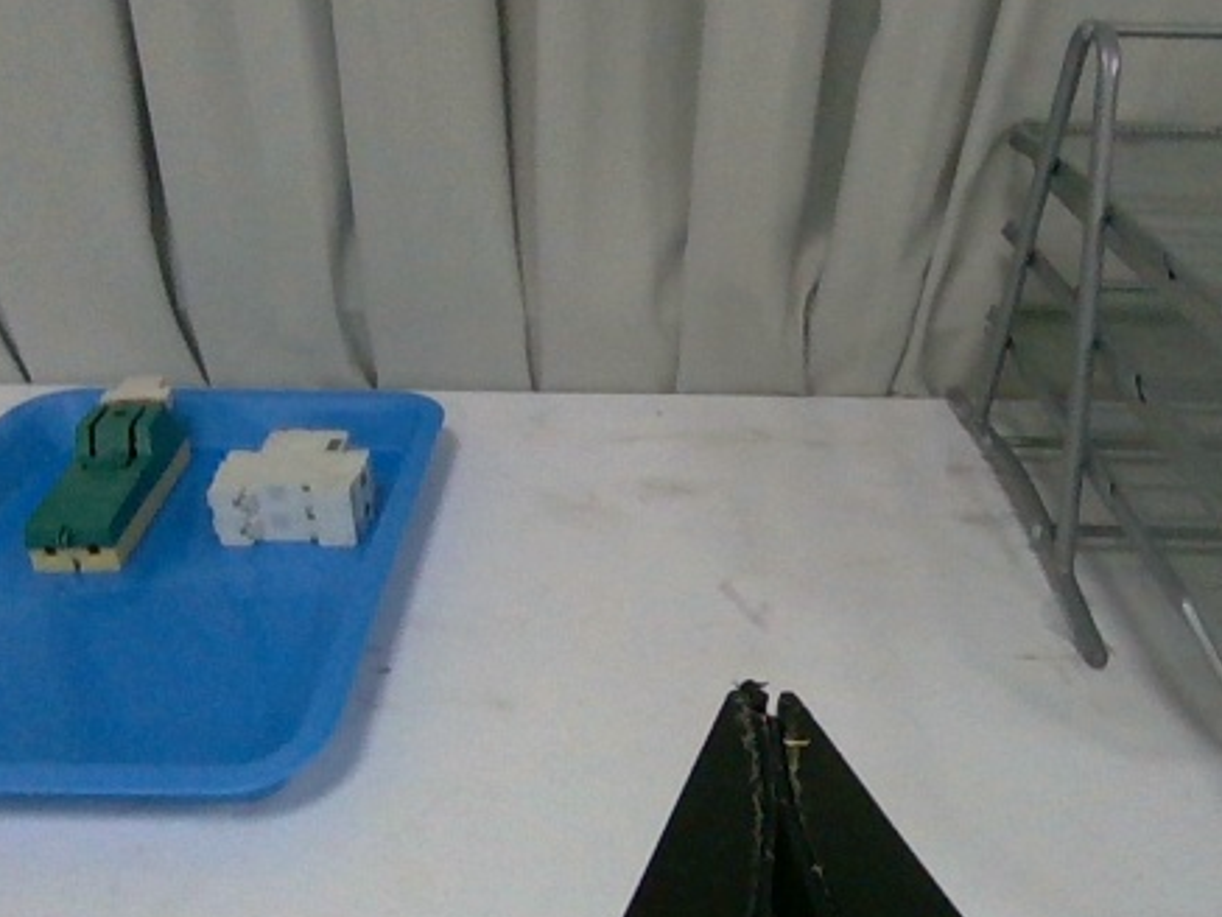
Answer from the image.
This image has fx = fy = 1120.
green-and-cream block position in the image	110,482
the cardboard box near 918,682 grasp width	Cardboard box not found.
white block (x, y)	292,496
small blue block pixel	Not in this picture.
